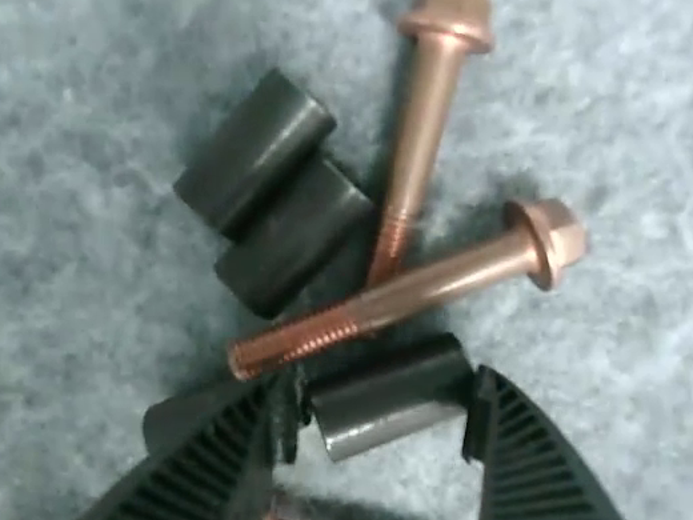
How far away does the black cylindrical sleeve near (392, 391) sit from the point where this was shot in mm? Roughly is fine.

125

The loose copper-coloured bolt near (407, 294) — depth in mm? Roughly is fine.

122

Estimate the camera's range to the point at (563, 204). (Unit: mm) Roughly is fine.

121

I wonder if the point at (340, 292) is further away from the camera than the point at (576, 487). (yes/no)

Yes.

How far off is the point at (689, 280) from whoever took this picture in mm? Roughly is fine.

129

